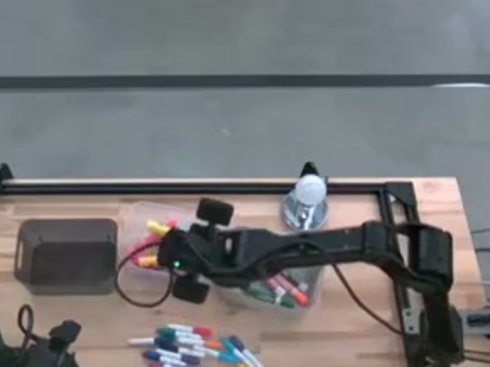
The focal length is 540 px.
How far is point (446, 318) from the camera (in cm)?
83.7
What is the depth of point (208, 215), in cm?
93.6
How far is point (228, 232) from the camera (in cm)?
83.6
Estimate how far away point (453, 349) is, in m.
0.904
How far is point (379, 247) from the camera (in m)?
0.695
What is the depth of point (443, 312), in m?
0.817
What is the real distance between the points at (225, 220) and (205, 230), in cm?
4.1
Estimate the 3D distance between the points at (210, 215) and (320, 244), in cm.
24.5
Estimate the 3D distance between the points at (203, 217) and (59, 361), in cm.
34.7
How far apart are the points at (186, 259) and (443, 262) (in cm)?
35.4
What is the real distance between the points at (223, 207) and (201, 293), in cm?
16.1
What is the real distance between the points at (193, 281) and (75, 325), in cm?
26.1
